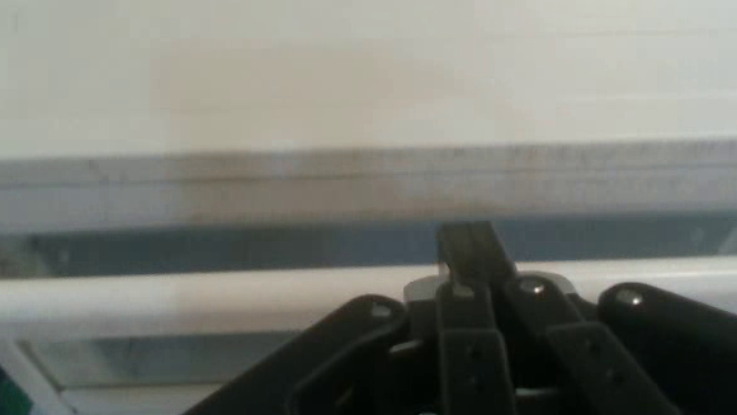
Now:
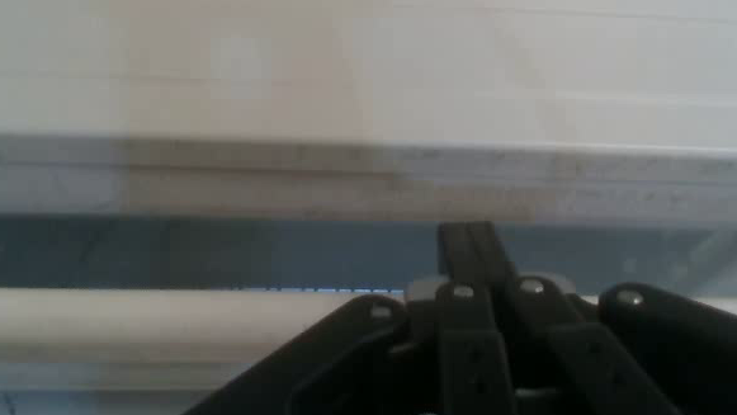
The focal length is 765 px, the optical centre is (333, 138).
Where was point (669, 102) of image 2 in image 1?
[657, 98]
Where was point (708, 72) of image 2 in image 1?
[690, 73]
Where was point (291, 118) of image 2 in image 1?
[347, 131]
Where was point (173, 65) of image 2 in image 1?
[252, 97]
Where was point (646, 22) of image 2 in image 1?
[635, 37]
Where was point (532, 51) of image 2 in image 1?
[540, 66]
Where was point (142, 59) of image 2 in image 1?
[228, 94]
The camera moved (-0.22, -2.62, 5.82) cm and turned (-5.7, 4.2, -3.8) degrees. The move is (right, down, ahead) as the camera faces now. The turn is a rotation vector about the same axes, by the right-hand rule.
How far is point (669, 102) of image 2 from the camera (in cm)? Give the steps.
Match in image 1: (657, 98)
Lens distortion: small
Without the rotation = (657, 98) rotated by (5.7, -4.2, 3.8) degrees = (600, 43)
Disparity in x = 600 - 669 = -69 px
Pixels from centre = 600 - 333 = 267 px
Depth = (focal length * move right - pixels from centre * move ahead) / disparity = (765 * (-0.22) - 267 * 5.82) / (-69) = (-168.3 - 1553.94) / (-69) = -1722.24 / (-69) = 25.0 cm
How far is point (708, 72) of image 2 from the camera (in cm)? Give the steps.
Match in image 1: (690, 73)
Lens distortion: small
Without the rotation = (690, 73) rotated by (5.7, -4.2, 3.8) degrees = (633, 20)
Disparity in x = 633 - 708 = -75 px
Pixels from centre = 633 - 333 = 300 px
Depth = (focal length * move right - pixels from centre * move ahead) / disparity = (765 * (-0.22) - 300 * 5.82) / (-75) = (-168.3 - 1746) / (-75) = -1914.3 / (-75) = 25.5 cm
